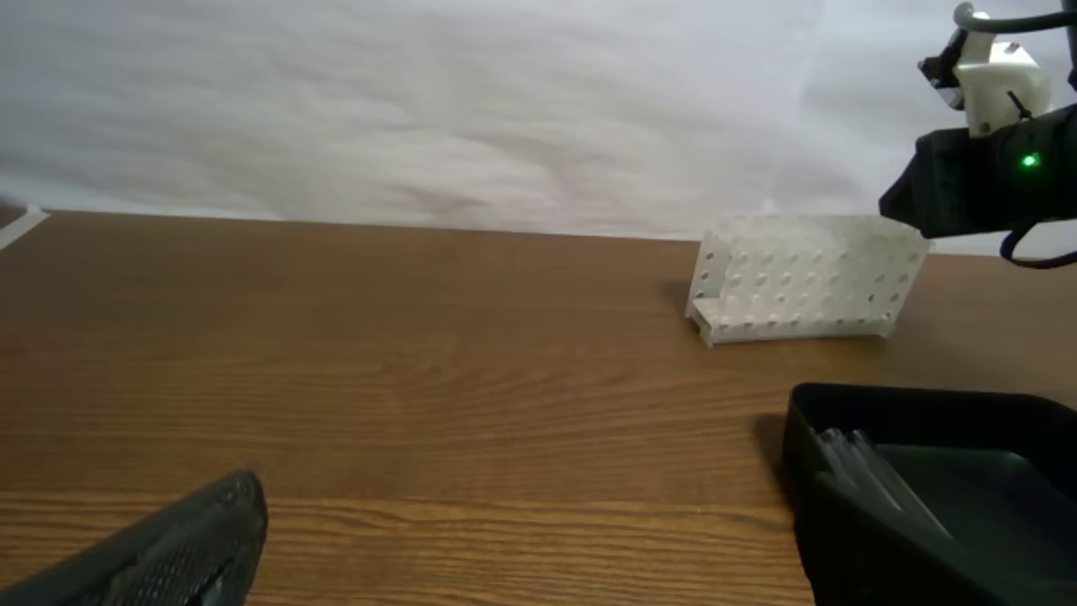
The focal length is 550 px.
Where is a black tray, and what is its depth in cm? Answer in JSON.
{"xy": [1010, 419], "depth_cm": 34.7}
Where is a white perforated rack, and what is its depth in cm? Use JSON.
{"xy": [808, 280], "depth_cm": 44.3}
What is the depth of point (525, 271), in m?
0.551
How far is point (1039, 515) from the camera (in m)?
0.318
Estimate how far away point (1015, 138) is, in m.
0.317
